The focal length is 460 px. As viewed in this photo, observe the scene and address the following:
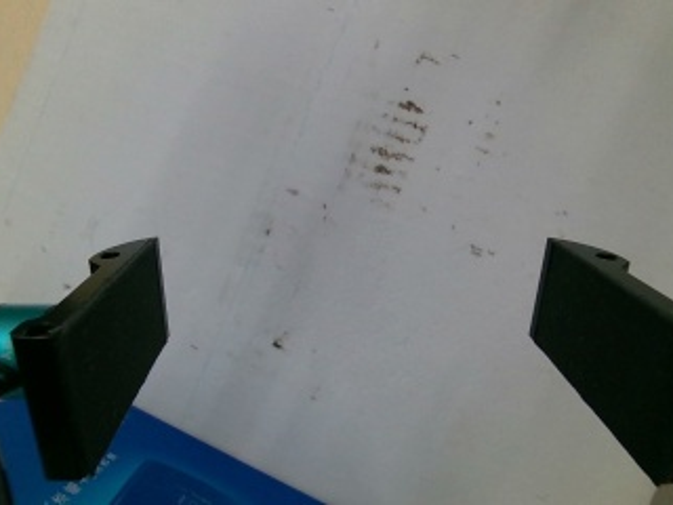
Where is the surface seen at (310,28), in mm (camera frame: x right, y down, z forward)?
(-18, -150, 303)

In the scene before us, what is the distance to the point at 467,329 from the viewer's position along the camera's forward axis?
30.1 centimetres

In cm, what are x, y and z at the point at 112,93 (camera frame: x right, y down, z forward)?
(-15.6, -11.1, 30.8)

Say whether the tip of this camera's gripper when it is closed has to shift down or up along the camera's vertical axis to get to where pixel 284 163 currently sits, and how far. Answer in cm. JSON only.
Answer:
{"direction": "up", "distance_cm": 6.7}

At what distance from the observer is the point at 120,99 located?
1.010 feet

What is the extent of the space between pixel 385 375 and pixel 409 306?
0.158 feet

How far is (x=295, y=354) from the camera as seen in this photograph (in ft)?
0.999

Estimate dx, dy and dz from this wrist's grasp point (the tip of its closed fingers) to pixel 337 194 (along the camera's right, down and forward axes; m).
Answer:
(-0.002, -0.046, 0.189)

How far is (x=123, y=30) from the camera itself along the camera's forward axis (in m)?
0.307

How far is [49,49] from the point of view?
309mm

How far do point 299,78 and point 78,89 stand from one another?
0.513 feet

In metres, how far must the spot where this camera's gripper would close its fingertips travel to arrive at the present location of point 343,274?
0.190

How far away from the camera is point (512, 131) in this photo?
300 millimetres

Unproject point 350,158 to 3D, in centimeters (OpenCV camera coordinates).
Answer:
(0.9, -6.2, 30.3)

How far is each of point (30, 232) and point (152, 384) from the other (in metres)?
0.139

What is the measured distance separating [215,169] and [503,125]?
0.628 ft

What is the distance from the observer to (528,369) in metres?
0.300

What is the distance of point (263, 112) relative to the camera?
30.5 centimetres

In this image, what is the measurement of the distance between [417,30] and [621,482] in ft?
1.042

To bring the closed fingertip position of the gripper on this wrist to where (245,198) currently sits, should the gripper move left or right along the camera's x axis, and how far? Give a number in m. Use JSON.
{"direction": "left", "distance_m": 0.065}

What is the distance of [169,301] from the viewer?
308 millimetres

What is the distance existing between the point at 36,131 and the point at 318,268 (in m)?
0.223
